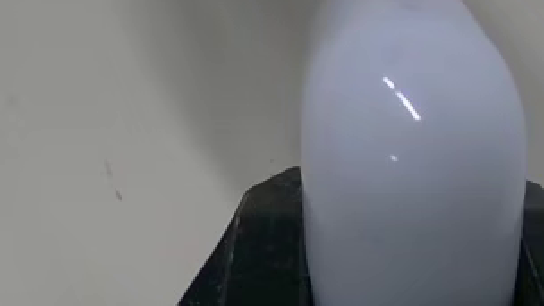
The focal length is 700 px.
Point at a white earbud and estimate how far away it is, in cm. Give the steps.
Location: (412, 133)
Edge pixels: (306, 222), (519, 222)
Span in pixels = 519 - 306 = 213 px
Real span ≈ 2.0 cm
Distance = focal length × real span / span in pixels = 700 × 2.0 / 213 = 6.6 cm
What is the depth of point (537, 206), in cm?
7.6
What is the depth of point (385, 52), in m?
0.065
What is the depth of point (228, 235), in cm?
7.2
